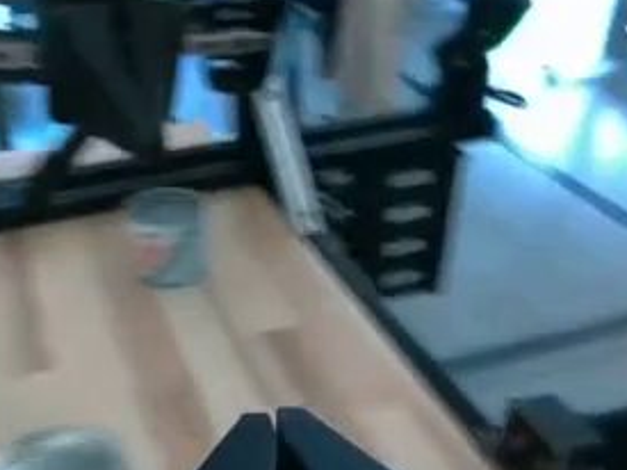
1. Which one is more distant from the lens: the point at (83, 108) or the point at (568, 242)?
The point at (568, 242).
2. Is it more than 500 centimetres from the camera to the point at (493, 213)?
No.
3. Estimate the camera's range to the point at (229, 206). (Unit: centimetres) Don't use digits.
Seventy centimetres.
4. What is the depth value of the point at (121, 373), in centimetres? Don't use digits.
Forty-nine centimetres.
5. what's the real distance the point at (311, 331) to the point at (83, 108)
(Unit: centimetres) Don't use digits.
Twenty-six centimetres.
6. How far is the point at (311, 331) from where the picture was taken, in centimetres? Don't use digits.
Fifty-four centimetres.
